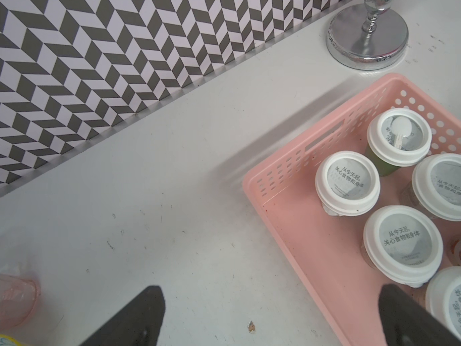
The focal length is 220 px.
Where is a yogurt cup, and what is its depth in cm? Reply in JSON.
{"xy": [346, 179], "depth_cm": 26.6}
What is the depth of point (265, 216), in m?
0.245
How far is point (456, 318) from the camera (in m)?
0.205
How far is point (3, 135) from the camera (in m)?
0.349
